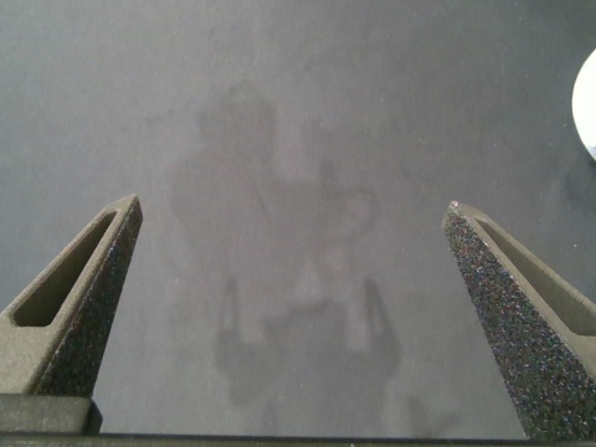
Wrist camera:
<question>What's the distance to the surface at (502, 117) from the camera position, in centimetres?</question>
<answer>32.3</answer>
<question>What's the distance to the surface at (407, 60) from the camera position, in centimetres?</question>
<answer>33.1</answer>
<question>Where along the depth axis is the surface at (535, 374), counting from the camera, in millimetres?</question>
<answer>87</answer>
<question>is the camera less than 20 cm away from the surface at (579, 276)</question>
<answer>no</answer>
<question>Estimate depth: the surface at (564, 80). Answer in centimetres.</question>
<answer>32.8</answer>
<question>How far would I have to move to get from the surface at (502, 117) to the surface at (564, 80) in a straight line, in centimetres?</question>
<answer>5.6</answer>
